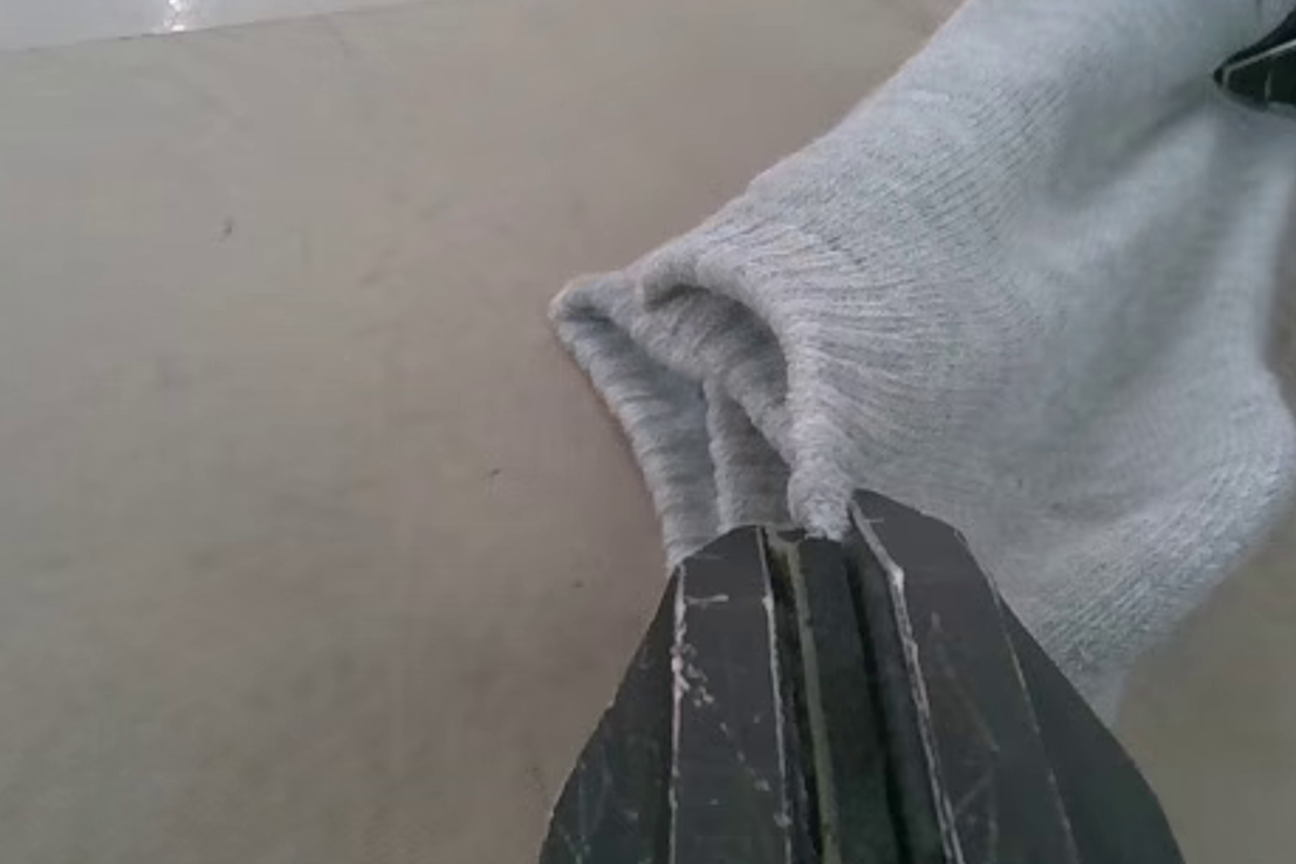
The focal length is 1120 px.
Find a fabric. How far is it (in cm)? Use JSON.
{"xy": [984, 312], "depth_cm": 13.5}
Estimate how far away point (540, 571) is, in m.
0.13
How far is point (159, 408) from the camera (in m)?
0.13
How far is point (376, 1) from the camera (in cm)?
20.4
